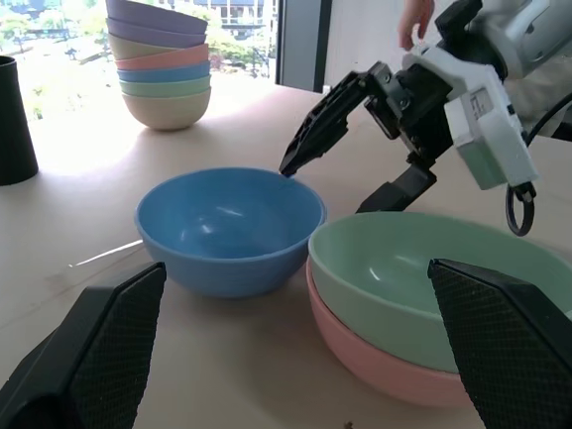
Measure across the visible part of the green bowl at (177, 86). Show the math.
Actual size ~ 12.0 cm
Opposite edges: (122, 90), (209, 85)
Apparent size = sqrt((209 - 122)**2 + (90 - 85)**2) = 87 px
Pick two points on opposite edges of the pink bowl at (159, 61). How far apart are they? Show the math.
Actual size ~ 11.9 cm
Opposite edges: (120, 69), (208, 52)
Apparent size = sqrt((208 - 120)**2 + (69 - 52)**2) = 90 px
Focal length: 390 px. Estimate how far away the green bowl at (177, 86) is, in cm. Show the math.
Distance = focal length * actual size / apparent size = 390 * 12.0 / 87 = 53.8 cm
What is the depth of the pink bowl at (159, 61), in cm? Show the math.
Distance = focal length * actual size / apparent size = 390 * 11.9 / 90 = 51.6 cm
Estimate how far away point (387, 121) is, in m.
0.279
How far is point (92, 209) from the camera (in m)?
0.383
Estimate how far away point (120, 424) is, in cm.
7.3
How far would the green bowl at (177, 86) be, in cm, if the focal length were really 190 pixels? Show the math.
Distance = focal length * actual size / apparent size = 190 * 12.0 / 87 = 26.2 cm
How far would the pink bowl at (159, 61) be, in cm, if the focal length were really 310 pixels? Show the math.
Distance = focal length * actual size / apparent size = 310 * 11.9 / 90 = 41.0 cm
